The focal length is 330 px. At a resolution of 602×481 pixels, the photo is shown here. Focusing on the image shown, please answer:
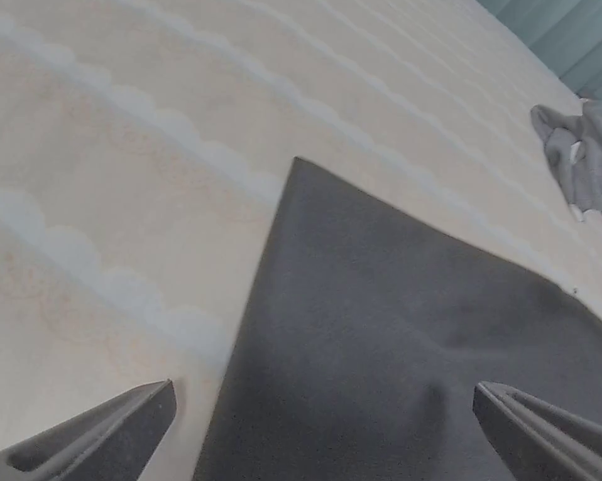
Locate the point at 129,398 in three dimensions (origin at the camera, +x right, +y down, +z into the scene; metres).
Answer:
(-0.048, 0.044, 0.080)

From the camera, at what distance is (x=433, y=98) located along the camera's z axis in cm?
27.9

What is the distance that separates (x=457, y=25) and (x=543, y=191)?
14.83 inches

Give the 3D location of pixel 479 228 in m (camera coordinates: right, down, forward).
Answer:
(0.129, -0.008, 0.217)

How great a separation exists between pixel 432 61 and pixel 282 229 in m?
0.315

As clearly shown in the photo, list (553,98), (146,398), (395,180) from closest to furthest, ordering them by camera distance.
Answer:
1. (146,398)
2. (395,180)
3. (553,98)

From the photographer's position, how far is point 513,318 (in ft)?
0.553

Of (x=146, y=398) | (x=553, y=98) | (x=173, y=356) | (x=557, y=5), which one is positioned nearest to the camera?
(x=146, y=398)

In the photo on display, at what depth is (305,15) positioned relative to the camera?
0.253 m

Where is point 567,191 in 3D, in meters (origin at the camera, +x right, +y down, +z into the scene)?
(0.330, -0.060, 0.326)

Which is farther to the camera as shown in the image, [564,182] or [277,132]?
[564,182]

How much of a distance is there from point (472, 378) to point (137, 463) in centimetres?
14.2

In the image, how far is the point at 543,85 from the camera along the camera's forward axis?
2.066 ft

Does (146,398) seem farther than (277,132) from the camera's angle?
No

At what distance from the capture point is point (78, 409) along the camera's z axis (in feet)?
0.290

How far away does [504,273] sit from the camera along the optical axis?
0.182 meters

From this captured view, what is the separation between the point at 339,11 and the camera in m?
0.286

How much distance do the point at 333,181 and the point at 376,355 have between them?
88 millimetres

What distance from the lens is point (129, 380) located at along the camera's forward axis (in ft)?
0.327

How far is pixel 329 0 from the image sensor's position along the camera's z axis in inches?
11.38

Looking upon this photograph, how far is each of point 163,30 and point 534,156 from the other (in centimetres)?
41.7

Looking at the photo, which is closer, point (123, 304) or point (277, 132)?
point (123, 304)

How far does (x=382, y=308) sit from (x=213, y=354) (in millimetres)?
72
